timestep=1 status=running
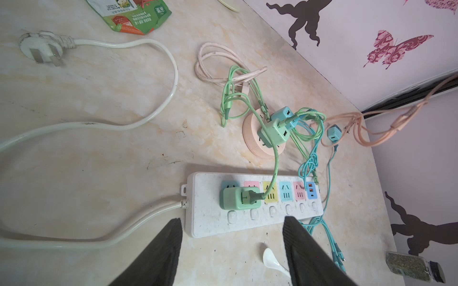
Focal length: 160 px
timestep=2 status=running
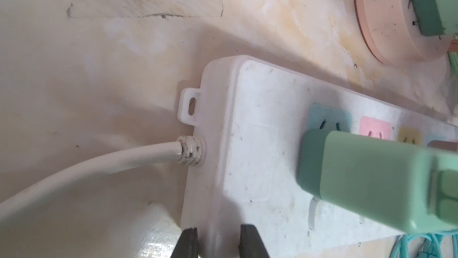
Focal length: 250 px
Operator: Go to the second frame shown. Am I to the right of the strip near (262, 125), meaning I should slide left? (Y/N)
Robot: N.
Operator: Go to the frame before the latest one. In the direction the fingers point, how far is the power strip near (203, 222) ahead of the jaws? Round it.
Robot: Around 3 in.
